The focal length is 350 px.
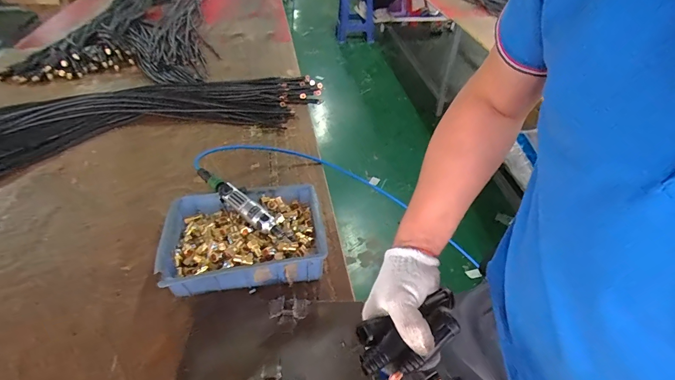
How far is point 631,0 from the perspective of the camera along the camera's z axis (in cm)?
20.0

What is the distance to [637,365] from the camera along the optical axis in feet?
0.742

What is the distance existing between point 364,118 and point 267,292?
2.204m

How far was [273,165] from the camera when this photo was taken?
95.7 centimetres

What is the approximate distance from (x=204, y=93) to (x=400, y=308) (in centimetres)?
105.7

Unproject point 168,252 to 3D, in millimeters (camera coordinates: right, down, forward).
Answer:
(-311, 115, 638)

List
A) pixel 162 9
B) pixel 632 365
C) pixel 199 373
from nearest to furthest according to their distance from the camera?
pixel 632 365
pixel 199 373
pixel 162 9

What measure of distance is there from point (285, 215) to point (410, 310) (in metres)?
0.400

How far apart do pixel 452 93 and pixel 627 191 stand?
2.580 meters

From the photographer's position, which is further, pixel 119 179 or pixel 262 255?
pixel 119 179

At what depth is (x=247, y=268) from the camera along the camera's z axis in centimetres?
60.8

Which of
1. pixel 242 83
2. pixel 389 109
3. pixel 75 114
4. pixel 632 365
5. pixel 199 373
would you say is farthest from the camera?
pixel 389 109

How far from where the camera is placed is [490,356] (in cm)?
49.3

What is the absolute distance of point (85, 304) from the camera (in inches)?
24.43

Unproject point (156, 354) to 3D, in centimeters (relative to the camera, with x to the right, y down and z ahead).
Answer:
(-29.7, 27.0, 56.7)

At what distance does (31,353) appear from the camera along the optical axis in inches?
22.06

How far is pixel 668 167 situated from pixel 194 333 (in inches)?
24.78

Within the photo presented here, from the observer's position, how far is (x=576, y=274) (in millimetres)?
254

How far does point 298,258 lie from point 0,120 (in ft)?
3.235

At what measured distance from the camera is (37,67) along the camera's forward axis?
1.328 meters

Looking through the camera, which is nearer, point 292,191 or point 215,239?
point 215,239

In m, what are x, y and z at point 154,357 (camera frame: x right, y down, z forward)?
(-0.298, 0.273, 0.563)

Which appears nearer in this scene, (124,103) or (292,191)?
(292,191)
